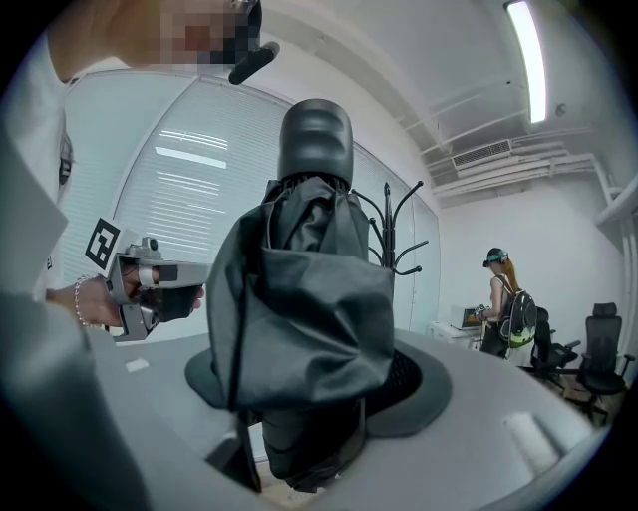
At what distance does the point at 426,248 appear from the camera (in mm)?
1607

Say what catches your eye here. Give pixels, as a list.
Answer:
- umbrella (304, 290)
- coat rack (388, 238)
- backpack (510, 306)

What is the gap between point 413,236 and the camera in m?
1.418

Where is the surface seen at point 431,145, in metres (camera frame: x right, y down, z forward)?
(1.775, -1.713, 1.737)

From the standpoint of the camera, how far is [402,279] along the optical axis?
4.147ft

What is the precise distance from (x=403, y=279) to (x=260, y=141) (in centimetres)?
151.4

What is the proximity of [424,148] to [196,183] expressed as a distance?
297.5 cm

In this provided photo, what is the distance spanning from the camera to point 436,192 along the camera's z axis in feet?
6.601

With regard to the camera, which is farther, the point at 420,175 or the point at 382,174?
the point at 420,175

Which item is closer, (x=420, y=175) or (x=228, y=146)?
(x=228, y=146)

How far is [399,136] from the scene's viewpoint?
1543mm

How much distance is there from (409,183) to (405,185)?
0.282 ft

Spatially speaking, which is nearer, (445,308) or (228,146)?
(228,146)

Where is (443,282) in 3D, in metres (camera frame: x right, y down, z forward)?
(1.966, 0.462, 1.962)

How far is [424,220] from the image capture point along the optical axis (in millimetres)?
1632

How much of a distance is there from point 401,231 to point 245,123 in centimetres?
144.6

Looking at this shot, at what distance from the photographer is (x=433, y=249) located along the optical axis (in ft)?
5.769

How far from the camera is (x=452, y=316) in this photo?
70.11 inches
